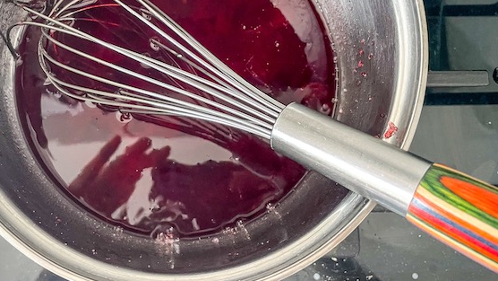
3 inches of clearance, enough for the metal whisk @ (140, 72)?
Yes
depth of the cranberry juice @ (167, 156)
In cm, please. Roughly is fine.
37 centimeters
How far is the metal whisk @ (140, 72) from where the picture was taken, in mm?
381 millimeters
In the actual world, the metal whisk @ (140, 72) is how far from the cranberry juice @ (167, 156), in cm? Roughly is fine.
4 centimeters
